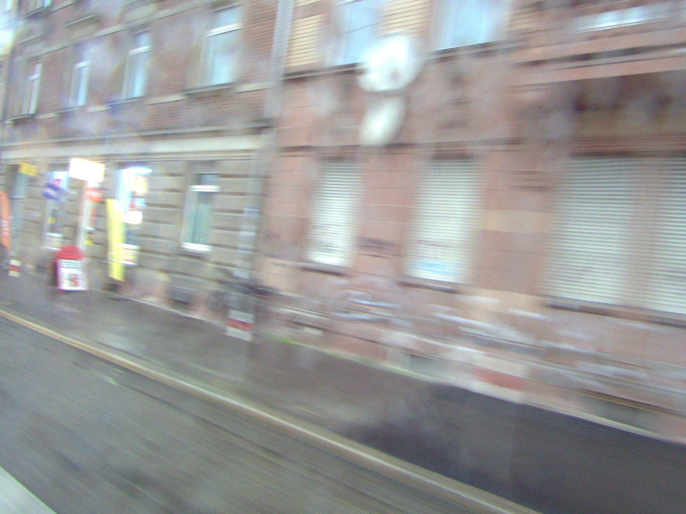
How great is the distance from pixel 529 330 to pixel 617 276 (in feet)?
4.23

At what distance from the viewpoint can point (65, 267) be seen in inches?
406

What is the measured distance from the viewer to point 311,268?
774 centimetres

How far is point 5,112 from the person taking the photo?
15703 mm

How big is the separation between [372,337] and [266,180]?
3.79m

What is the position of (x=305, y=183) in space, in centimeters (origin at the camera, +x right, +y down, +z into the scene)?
(-69, -133, 802)

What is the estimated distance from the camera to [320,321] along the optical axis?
736 centimetres

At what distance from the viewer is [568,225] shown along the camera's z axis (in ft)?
19.0

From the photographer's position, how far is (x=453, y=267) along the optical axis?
6604 millimetres

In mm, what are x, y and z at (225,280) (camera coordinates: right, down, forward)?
(-2416, 468, 8804)

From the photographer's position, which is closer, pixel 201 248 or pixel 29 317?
pixel 29 317

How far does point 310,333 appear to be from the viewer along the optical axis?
7.51 m

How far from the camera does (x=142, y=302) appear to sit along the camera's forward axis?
10.2m

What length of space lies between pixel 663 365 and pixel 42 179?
1627 centimetres

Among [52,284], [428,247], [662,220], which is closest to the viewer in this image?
[662,220]

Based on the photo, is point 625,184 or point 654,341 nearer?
point 654,341

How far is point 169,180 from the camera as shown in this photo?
10.1m

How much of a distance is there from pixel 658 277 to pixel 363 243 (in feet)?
13.6

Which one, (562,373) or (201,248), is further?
(201,248)

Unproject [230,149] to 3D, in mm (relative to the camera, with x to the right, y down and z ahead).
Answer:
(-2394, -2208, 9198)

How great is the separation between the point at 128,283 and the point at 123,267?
61 cm

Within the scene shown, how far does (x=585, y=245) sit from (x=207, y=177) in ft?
26.5

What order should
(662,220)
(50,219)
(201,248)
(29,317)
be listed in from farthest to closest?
(50,219)
(201,248)
(29,317)
(662,220)
